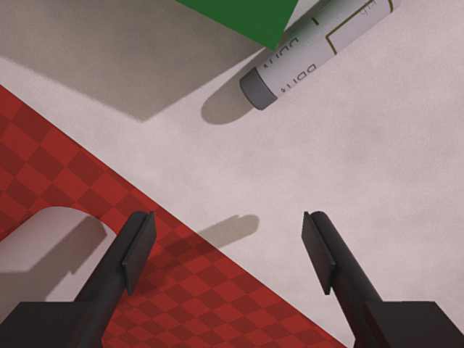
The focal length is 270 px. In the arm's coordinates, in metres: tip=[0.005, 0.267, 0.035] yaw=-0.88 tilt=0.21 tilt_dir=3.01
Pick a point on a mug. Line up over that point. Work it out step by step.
Mug: at (50, 257)
Where the gripper would land: (237, 189)
Gap right in the image ≈ -0.108 m
Gap up in the image ≈ -0.034 m
Image right, in the arm's axes = (cos(yaw), sin(yaw)) = (cos(-0.88), sin(-0.88)) = (0.637, -0.771)
Image up, in the arm's axes = (-sin(yaw), cos(yaw)) = (0.771, 0.637)
Move = gap right · image right + gap up · image up = -0.108 · (0.637, -0.771) + (-0.034) · (0.771, 0.637) = (-0.095, 0.062) m
Target = tip + move = (0.005, 0.267) + (-0.095, 0.062) = (-0.090, 0.329) m
Length of the move = √((-0.095)² + 0.062²) = 0.113 m
Lined up before the move (within 0.02 m)? 0.113 ≥ 0.02, so no
